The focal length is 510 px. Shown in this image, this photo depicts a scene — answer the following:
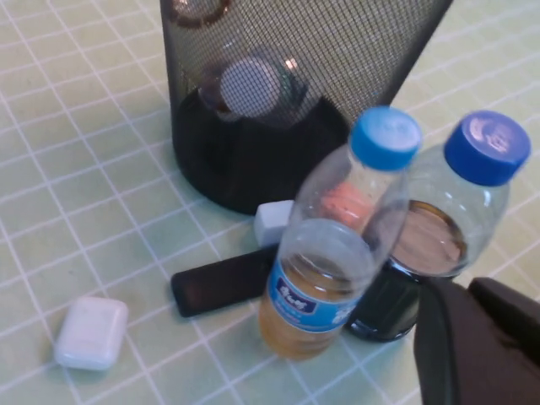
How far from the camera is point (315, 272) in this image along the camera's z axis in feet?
0.960

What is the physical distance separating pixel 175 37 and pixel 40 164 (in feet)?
0.607

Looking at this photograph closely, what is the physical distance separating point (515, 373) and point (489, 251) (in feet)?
1.451

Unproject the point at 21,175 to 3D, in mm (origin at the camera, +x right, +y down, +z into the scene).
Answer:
(-217, -30, 455)

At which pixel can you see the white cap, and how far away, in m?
(249, 85), 0.366 m

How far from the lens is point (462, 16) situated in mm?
694

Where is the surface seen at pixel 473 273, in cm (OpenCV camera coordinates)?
(18.6, 5.8, 46.1)

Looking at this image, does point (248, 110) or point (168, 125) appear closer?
point (248, 110)

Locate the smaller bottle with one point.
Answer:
(197,9)

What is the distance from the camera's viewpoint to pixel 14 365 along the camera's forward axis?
361 millimetres

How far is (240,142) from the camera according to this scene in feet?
1.347

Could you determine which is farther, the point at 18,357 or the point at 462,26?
the point at 462,26

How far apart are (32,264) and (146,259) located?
0.087 m

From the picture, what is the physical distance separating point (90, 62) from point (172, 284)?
0.284 metres

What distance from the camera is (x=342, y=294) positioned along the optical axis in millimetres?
303

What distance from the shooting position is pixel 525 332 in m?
0.085

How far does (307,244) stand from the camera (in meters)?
0.287

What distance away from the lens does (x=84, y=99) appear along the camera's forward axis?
1.695ft

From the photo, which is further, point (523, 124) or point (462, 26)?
point (462, 26)
